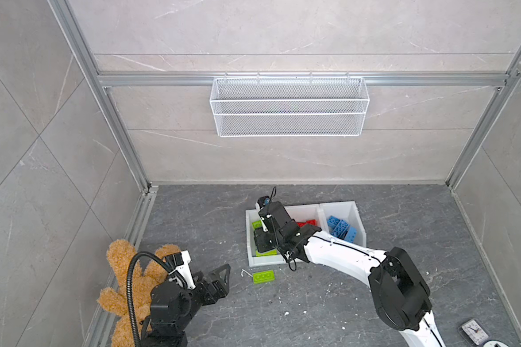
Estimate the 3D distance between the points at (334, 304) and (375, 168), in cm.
56.2
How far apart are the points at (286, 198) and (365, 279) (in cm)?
63.7
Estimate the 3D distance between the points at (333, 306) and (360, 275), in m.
0.346
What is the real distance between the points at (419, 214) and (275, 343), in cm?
67.2
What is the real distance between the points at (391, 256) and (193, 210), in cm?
77.1
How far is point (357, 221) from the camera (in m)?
1.034
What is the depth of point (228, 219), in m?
1.123
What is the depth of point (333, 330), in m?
0.885
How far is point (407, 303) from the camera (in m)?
0.575
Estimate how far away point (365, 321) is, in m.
0.895
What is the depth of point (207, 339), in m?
0.864
